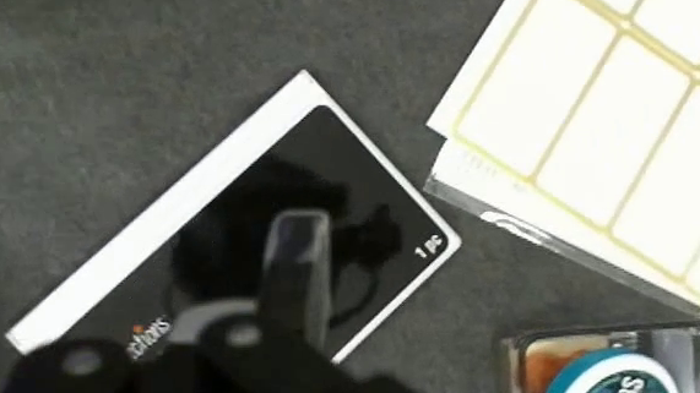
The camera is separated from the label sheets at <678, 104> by 49.1 centimeters.
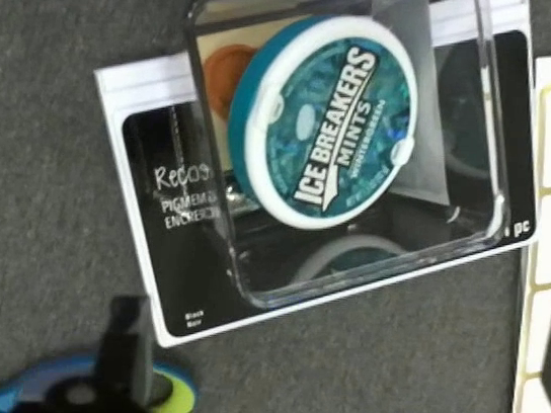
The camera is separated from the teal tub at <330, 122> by 27.7 centimeters.
